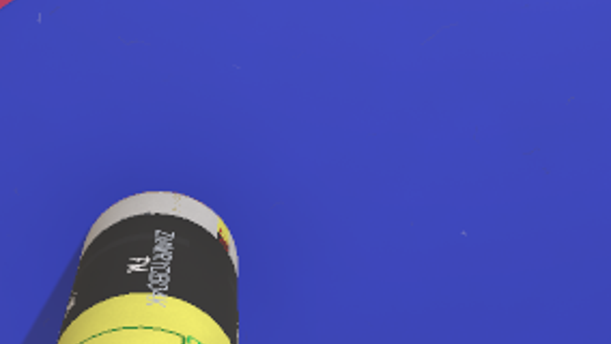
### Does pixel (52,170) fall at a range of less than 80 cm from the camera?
Yes

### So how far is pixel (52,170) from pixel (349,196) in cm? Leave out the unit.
10.1

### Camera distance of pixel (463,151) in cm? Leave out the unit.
40.8

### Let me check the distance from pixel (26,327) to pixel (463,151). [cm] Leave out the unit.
16.4

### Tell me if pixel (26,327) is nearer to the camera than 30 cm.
No

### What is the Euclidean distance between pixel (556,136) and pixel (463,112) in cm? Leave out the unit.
3.3

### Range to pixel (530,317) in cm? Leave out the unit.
43.2

